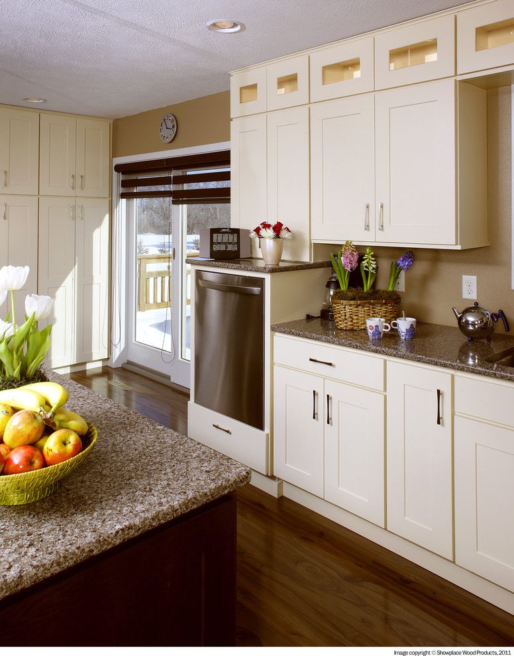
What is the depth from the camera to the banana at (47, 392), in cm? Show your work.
Edge pixels: (31, 383), (62, 406)
Real span parallel to the image plane ~ 9.2 cm
Span in pixels = sqrt((62 - 31)**2 + (406 - 383)**2) = 39 px
Focal length ~ 560 px
Depth = focal length * real span / span in pixels = 560 * 9.2 / 39 = 132.1 cm
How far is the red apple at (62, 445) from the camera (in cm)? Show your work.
Edge pixels: (42, 453), (81, 439)
Real span parallel to the image plane ~ 8.8 cm
Span in pixels = sqrt((81 - 42)**2 + (453 - 439)**2) = 41 px
Depth = focal length * real span / span in pixels = 560 * 8.8 / 41 = 120.2 cm
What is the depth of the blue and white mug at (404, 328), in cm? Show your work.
Edge pixels: (390, 324), (416, 324)
Real span parallel to the image plane ~ 12.3 cm
Span in pixels = 416 - 390 = 26 px
Depth = focal length * real span / span in pixels = 560 * 12.3 / 26 = 264.9 cm
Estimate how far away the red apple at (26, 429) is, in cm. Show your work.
Edge pixels: (4, 429), (44, 429)
Real span parallel to the image plane ~ 8.5 cm
Span in pixels = 44 - 4 = 40 px
Depth = focal length * real span / span in pixels = 560 * 8.5 / 40 = 119.0 cm
